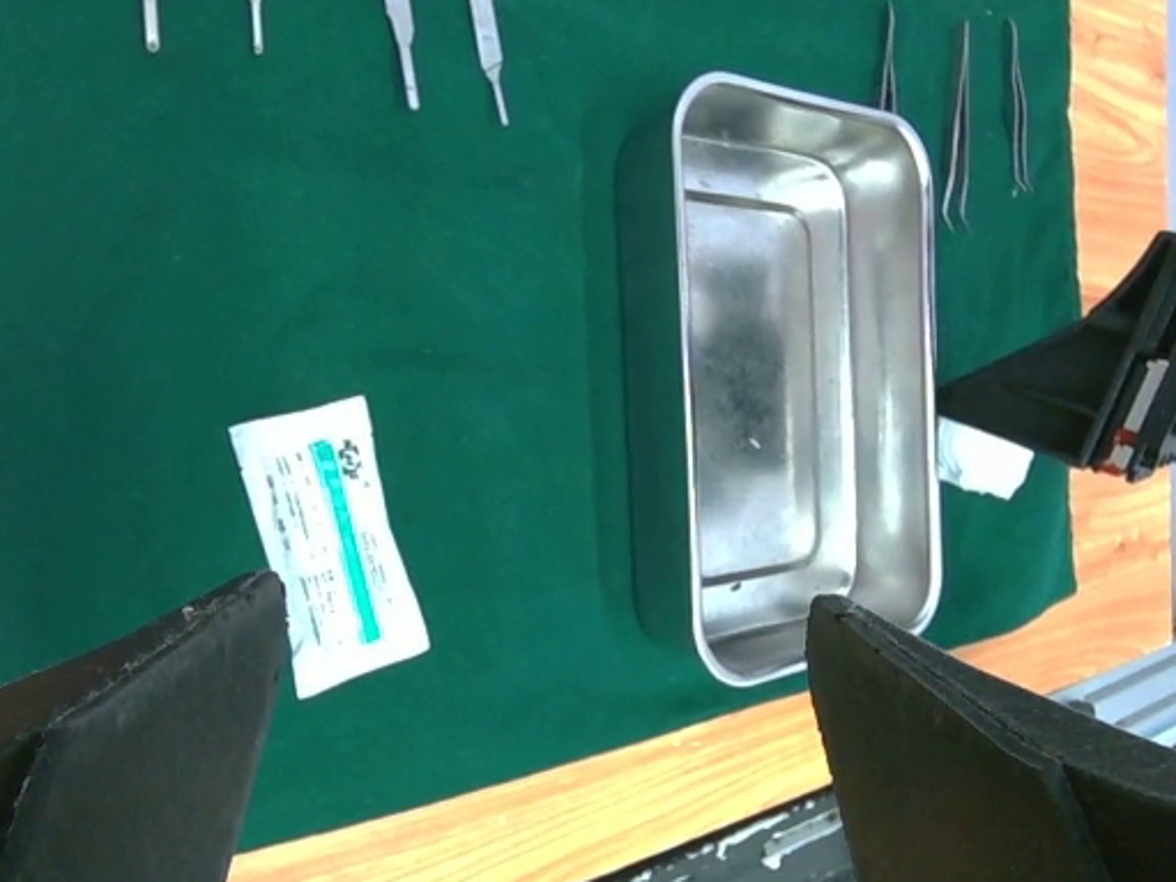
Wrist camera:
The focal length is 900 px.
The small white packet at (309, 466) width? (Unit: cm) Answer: Approx. 4.2 centimeters.
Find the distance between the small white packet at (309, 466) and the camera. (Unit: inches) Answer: Approx. 11.8 inches.
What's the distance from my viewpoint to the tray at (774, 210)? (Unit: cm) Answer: Approx. 42.0 centimeters.
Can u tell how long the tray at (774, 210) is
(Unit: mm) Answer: Approx. 246 millimeters.
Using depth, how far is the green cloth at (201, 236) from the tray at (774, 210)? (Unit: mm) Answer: Approx. 262 millimeters.
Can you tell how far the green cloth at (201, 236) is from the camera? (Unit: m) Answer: Approx. 0.280 meters.
